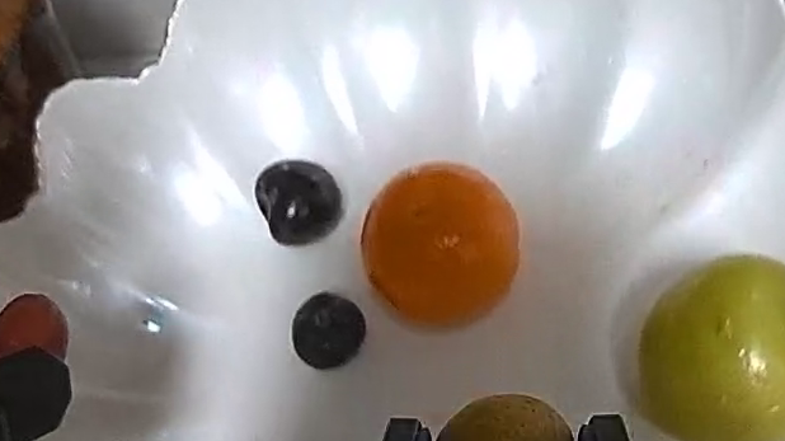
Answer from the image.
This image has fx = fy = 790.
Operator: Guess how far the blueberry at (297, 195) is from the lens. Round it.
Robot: The distance between the lens and the blueberry at (297, 195) is 24 cm.
